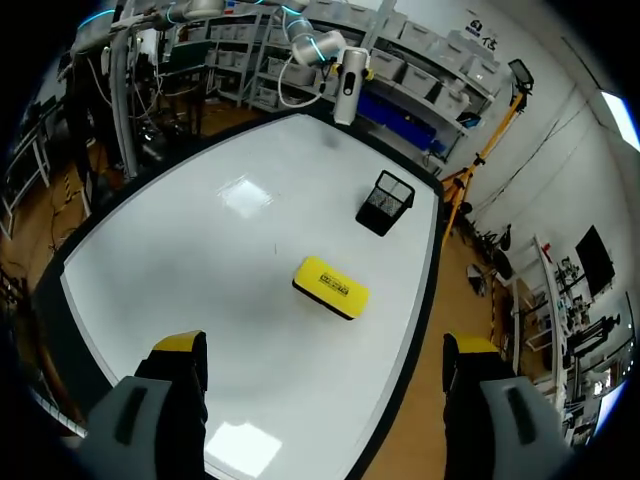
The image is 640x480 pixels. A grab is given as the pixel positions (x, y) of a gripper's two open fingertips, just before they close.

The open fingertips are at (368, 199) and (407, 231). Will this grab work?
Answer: No

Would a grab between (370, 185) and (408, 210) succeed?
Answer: Yes

